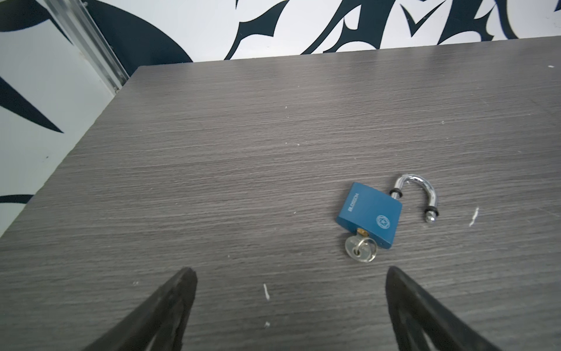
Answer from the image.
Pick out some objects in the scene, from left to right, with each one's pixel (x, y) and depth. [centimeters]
- silver key: [361, 248]; 15.2 cm
- blue padlock: [370, 213]; 16.1 cm

